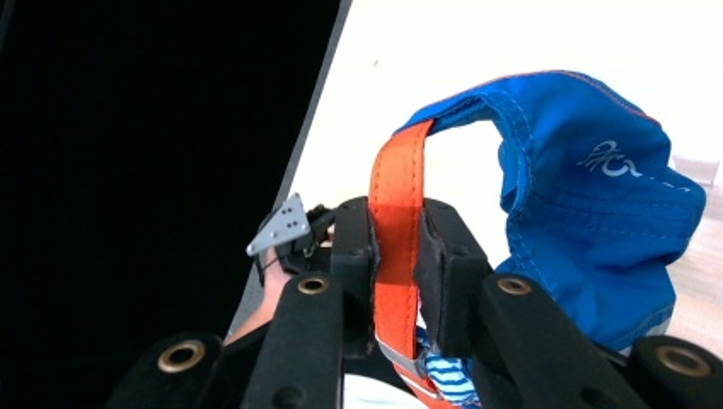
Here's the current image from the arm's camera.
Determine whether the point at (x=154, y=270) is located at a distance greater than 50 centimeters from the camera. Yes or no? Yes.
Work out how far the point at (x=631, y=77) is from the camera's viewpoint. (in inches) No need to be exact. Around 14 inches.
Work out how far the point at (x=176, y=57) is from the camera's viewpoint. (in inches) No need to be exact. The depth is 42 inches.
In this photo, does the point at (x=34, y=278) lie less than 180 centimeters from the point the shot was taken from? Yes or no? Yes.
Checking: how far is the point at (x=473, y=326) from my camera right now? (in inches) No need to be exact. Depth: 3 inches.
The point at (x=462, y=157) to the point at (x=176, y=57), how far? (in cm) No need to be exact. approx 97 centimeters
